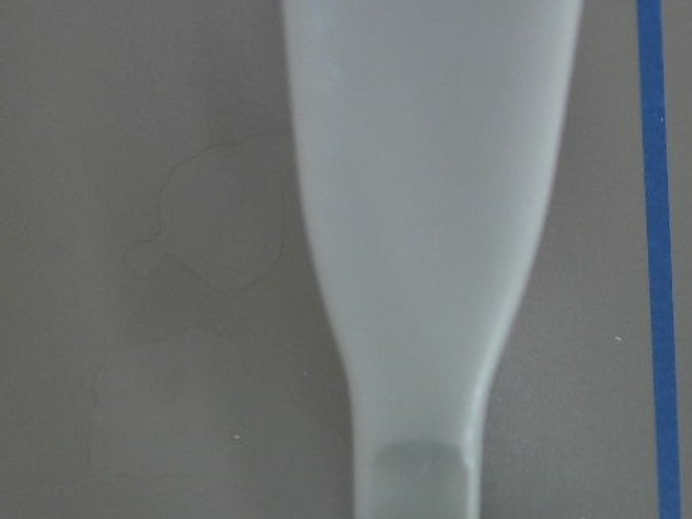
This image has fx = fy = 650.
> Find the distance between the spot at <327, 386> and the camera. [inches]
12.7
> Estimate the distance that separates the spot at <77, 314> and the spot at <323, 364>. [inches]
4.9
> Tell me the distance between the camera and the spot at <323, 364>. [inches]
12.6
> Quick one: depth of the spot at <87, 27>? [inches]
11.8
